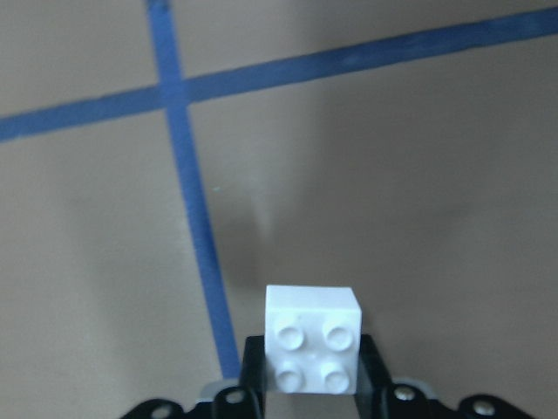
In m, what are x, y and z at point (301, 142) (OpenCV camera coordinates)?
(0.006, -0.027, 0.169)

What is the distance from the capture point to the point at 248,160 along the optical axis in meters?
0.172

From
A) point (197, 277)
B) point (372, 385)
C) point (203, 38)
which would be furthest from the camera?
point (197, 277)

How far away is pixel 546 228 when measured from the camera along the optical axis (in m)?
0.173

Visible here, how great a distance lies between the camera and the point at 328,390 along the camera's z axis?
0.453 feet

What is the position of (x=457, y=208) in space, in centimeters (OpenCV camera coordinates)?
(7.2, 0.0, 17.2)

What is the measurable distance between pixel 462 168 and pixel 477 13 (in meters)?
0.059

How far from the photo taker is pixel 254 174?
17.4 centimetres

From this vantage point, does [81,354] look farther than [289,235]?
Yes

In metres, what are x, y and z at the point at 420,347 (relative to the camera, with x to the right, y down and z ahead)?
(0.063, 0.065, 0.190)

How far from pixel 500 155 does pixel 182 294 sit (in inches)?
5.93

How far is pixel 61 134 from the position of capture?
0.569 feet

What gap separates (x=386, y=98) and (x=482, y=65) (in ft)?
0.124

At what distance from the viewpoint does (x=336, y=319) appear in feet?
0.444

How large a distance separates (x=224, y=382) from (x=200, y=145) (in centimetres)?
9.5

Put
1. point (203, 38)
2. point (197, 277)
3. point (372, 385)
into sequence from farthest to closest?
point (197, 277) → point (203, 38) → point (372, 385)

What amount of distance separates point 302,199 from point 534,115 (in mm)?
98

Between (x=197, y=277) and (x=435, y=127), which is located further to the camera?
(x=197, y=277)

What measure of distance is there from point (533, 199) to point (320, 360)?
0.366 ft

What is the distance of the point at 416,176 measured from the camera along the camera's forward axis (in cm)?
17.0

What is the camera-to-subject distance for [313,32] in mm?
157

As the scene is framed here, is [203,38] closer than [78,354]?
Yes

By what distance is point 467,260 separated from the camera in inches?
6.99
